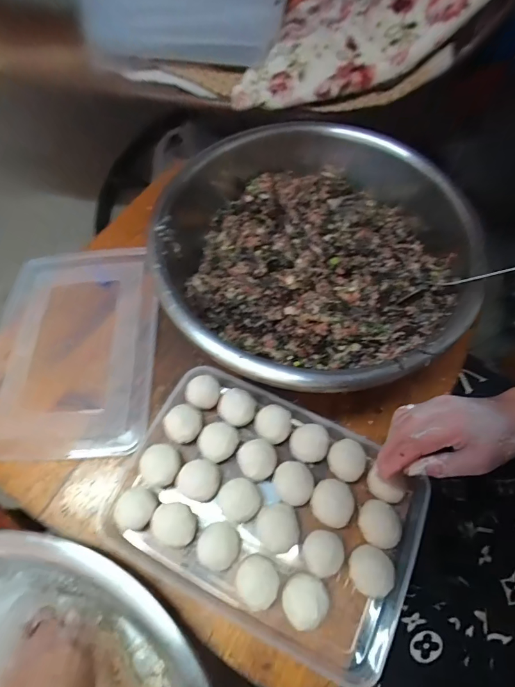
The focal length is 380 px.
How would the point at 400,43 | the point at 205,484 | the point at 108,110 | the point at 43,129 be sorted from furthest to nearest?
the point at 43,129
the point at 108,110
the point at 400,43
the point at 205,484

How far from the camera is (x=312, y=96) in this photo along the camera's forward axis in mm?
638

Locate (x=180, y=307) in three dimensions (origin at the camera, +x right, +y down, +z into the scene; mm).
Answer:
(-81, -38, 407)

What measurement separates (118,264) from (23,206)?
1071mm

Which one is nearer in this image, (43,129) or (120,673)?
(120,673)

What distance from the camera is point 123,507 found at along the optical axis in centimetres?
40.4

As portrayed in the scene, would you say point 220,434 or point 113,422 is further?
point 113,422

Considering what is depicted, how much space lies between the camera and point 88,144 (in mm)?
1317

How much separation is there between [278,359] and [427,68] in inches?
18.90

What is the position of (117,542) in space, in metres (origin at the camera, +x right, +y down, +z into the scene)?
(-0.144, 0.204, 0.393)

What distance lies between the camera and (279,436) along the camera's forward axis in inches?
17.25

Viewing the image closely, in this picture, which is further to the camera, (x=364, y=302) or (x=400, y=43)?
(x=400, y=43)

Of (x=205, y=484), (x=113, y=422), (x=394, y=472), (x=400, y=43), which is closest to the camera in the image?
(x=394, y=472)

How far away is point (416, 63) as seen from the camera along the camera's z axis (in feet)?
1.804

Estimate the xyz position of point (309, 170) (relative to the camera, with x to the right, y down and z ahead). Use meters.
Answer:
(0.082, -0.273, 0.605)

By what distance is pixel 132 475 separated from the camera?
1.460 feet

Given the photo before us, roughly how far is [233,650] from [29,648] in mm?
192

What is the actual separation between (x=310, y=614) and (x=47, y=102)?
148.9cm

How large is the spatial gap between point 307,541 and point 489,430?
20.4cm

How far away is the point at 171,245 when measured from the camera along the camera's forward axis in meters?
0.472

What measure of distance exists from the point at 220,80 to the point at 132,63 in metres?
0.178

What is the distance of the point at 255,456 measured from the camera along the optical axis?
1.386 ft

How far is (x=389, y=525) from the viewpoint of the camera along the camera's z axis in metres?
0.398
